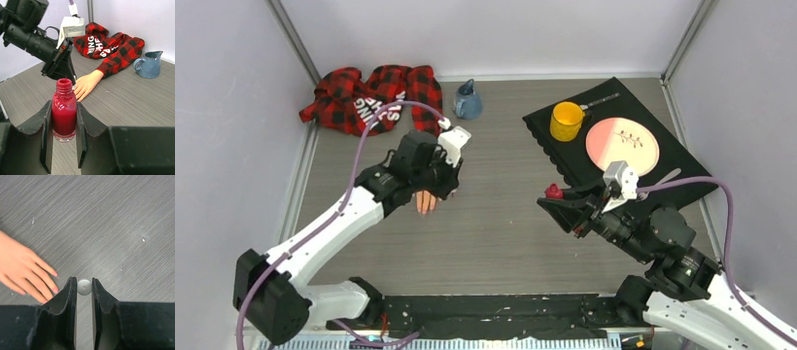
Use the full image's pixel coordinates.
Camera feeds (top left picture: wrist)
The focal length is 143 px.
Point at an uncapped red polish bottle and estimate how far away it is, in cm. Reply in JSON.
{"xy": [64, 113], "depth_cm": 10.8}
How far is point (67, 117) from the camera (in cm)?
10.9
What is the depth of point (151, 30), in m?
0.667
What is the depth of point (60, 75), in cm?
36.9
